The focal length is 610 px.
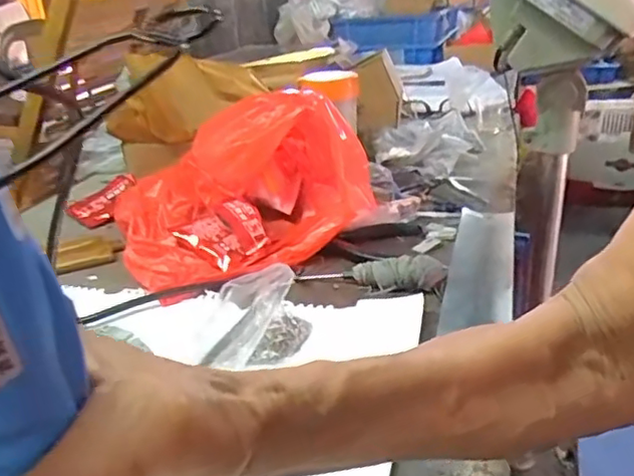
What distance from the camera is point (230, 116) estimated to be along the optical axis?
64.7cm

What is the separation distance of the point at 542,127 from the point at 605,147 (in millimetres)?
1747

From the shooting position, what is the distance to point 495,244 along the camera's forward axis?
0.583 m

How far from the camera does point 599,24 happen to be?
2.138ft

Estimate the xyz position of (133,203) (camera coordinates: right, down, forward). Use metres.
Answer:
(-0.204, -0.039, 0.670)

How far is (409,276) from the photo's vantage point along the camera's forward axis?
0.510 meters

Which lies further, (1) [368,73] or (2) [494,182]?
(1) [368,73]

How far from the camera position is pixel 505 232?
604 millimetres

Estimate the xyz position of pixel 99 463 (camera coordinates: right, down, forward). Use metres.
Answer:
(-0.044, 0.046, 0.121)

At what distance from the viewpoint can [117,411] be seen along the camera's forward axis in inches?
5.04

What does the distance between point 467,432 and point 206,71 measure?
69.1 centimetres

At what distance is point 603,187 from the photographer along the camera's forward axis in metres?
2.446

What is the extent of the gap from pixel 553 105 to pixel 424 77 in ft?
2.157

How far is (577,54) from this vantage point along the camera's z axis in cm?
72.8

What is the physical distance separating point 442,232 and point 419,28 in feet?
3.667

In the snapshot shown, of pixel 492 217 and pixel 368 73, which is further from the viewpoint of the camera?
pixel 368 73

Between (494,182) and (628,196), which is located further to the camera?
(628,196)

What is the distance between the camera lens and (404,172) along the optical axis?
0.766 metres

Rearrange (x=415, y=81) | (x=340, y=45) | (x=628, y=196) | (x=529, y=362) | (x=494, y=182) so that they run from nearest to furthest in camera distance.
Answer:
(x=529, y=362) < (x=494, y=182) < (x=415, y=81) < (x=340, y=45) < (x=628, y=196)

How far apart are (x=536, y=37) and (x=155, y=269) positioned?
0.497 meters

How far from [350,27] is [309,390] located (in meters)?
1.570

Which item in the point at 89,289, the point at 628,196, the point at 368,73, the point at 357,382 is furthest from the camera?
the point at 628,196

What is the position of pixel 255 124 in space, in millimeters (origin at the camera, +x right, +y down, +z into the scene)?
(-62, -115, 612)
